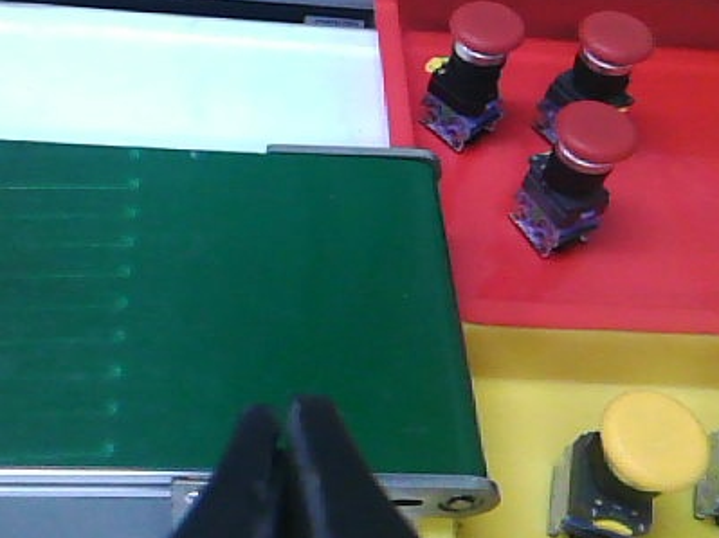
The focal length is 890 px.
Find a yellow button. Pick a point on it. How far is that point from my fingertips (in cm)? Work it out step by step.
Where the fingertips would meet: at (303, 472), depth ≈ 11.7 cm
Yellow button: at (653, 438), depth ≈ 31.2 cm
Ahead = object depth - fingertip depth = 31.2 - 11.7 = 19.5 cm
Right of the fingertips ≈ 12.7 cm
Down from the fingertips ≈ 4.1 cm
Straight-line distance = √(ahead² + right² + down²) = √(19.5² + 12.7² + 4.1²) = 23.6 cm
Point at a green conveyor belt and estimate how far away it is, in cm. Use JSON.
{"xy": [0, 303], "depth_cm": 33.5}
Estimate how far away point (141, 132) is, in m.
0.488
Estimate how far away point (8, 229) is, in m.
0.355
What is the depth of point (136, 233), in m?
0.361
